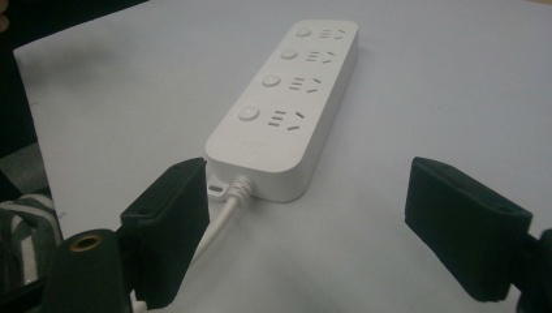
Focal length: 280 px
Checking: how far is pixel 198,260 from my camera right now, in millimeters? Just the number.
167

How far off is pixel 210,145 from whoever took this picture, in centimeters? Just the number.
18.5

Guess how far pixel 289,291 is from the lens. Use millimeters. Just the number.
149

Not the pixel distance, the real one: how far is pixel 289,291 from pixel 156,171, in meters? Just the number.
0.137

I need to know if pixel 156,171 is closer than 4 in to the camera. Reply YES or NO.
NO

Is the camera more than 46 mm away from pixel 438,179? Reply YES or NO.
YES

